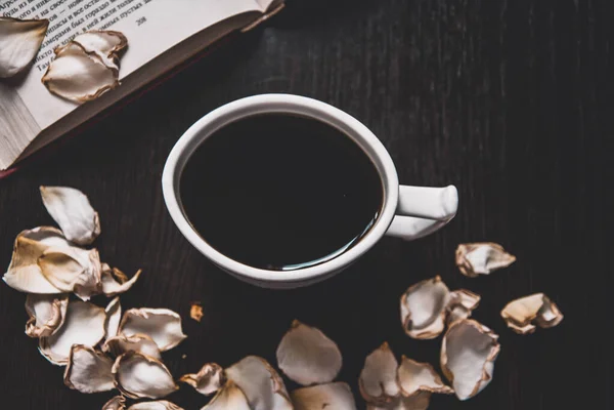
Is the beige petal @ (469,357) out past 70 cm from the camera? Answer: no
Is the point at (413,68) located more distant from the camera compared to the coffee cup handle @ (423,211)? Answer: yes
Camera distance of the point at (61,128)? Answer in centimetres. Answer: 48.1 cm, roughly.
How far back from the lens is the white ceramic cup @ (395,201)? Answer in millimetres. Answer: Maybe 407 mm.
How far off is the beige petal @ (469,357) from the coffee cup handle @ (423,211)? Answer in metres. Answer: About 0.105 m.
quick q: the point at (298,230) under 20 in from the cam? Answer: yes
